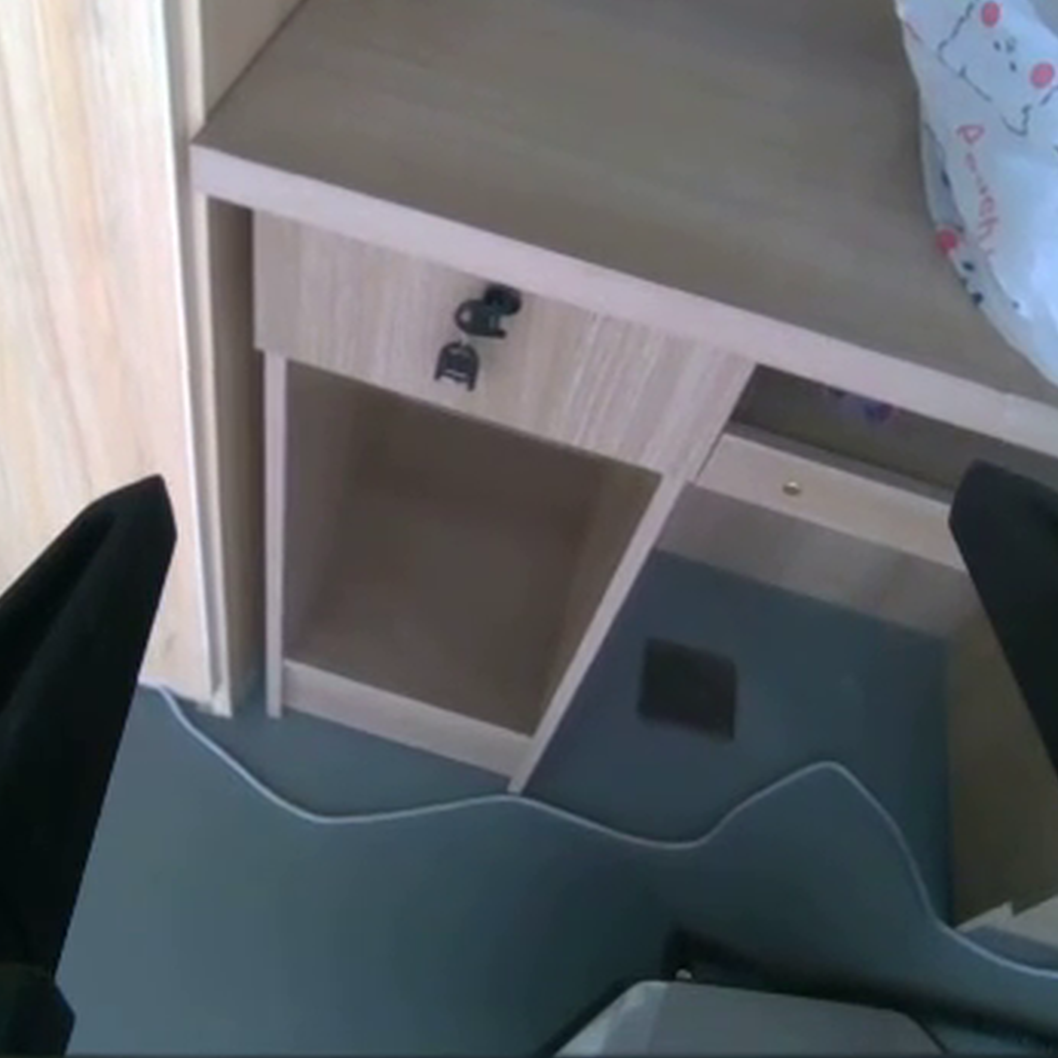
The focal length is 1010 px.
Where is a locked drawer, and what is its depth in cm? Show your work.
Location: (597, 386)
Endpoints: (257, 281), (722, 422)
Size in pixels = sqrt((722 - 257)^2 + (422 - 281)^2) = 486 px
Real size ≈ 28.6 cm
Distance = focal length * real size / size in pixels = 1010 * 28.6 / 486 = 59.4 cm
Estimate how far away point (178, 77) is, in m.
0.497
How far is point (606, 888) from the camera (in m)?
1.051
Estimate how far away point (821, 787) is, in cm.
115.3
